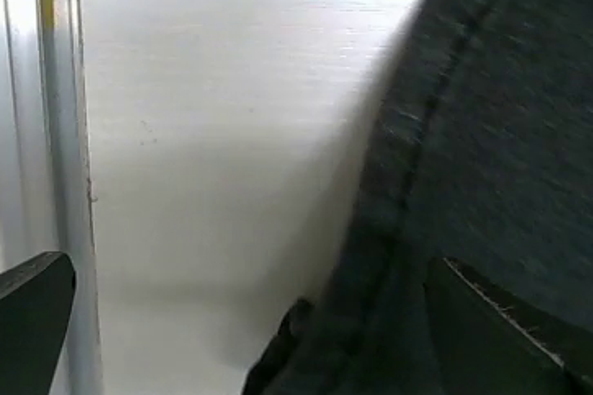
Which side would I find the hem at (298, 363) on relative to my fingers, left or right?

Right

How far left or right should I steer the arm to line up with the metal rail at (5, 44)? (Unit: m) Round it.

Left by 0.08 m

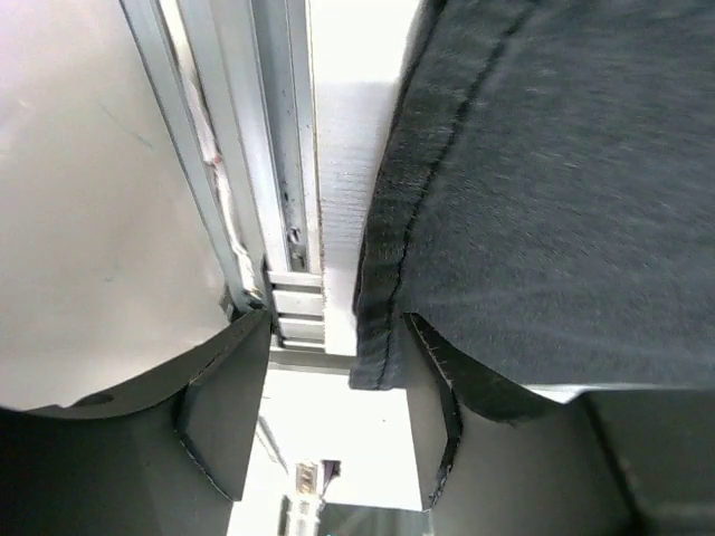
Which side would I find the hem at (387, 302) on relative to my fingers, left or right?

Right

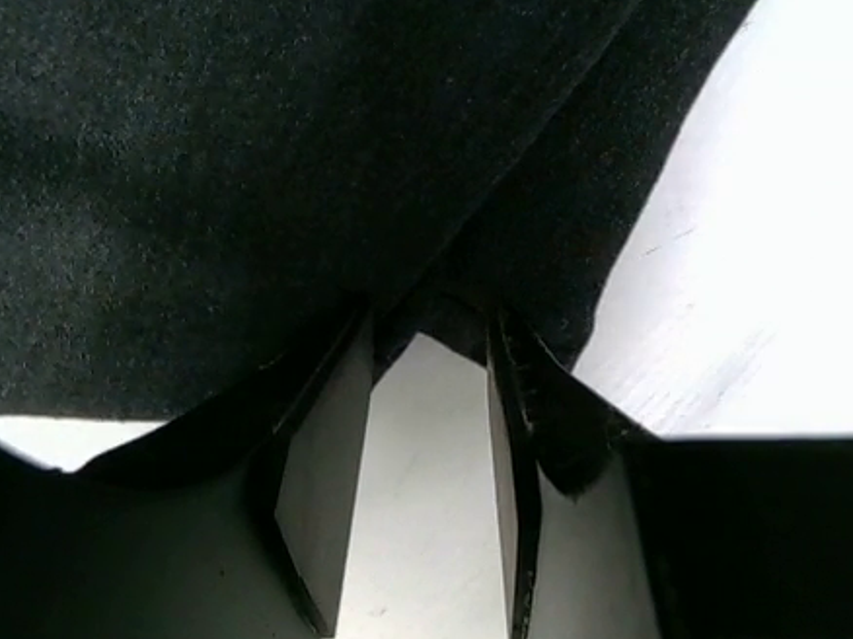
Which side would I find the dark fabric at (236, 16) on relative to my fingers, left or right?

Left

